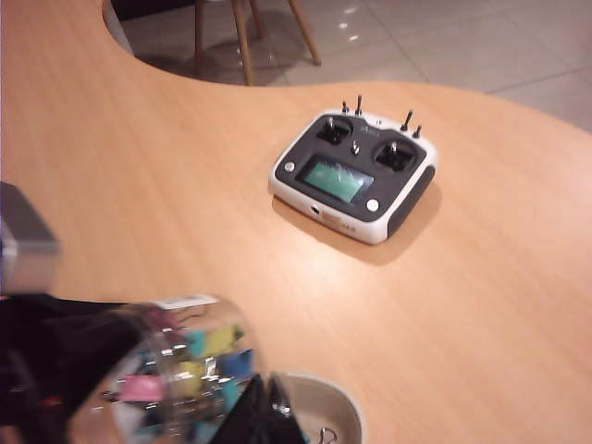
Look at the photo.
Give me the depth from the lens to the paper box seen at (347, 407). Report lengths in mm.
about 344mm
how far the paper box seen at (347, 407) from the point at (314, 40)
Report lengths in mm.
about 2251mm
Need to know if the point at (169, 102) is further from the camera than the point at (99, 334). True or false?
true
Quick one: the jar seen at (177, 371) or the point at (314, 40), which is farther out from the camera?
the point at (314, 40)
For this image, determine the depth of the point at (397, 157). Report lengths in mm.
about 490mm
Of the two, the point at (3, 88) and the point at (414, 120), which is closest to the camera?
the point at (414, 120)
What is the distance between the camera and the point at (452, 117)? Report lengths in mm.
about 602mm
